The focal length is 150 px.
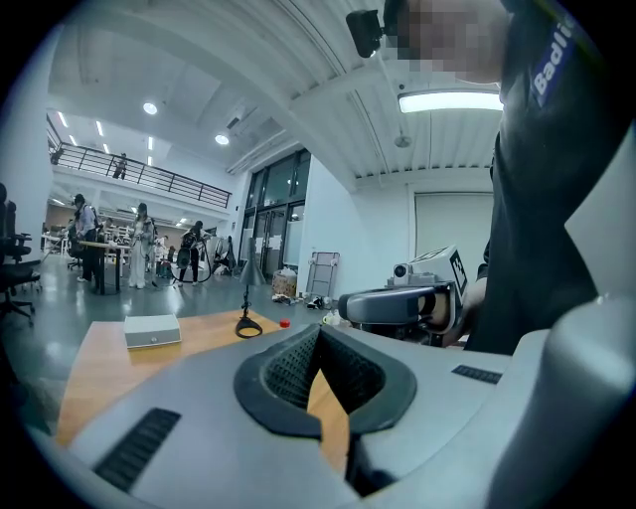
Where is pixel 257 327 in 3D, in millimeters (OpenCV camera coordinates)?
(-340, 426, 767)

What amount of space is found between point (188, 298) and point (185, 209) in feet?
14.070

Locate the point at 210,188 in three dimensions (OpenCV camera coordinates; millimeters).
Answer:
(-4338, -2602, 5026)

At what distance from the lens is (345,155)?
219.5 cm

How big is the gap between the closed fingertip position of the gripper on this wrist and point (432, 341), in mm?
165

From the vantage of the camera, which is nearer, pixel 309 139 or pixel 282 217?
pixel 309 139

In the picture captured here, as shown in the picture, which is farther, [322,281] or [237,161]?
[237,161]

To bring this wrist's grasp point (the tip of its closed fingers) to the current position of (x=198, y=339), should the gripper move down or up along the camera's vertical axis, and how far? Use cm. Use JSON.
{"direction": "down", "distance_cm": 35.0}

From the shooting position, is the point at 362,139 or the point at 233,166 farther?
the point at 233,166

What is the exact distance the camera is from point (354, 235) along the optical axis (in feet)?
9.456

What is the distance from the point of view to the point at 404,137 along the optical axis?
1.271 meters

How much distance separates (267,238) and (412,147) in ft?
14.335

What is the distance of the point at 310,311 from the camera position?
2.589 meters

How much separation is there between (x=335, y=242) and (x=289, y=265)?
1.598 meters

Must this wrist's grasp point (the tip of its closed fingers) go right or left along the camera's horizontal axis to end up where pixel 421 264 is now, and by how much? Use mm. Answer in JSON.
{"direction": "right", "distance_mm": 147}

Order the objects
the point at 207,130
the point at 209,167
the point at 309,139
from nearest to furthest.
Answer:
the point at 309,139 → the point at 207,130 → the point at 209,167

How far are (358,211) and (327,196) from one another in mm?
839

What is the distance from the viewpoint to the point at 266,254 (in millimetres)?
4633

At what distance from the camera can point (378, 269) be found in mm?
2582

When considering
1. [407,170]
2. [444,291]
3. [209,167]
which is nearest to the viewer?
[444,291]

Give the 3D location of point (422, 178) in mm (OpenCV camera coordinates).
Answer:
(1900, -1346, 2227)

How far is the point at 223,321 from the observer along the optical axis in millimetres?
774

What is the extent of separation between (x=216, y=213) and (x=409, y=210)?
21.807ft

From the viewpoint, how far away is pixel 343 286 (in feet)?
9.302

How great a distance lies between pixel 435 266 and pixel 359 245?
2713 mm

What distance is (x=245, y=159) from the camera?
4.907 meters

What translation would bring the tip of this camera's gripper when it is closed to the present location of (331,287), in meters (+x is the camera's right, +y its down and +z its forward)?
(0.261, 0.640, 2.791)
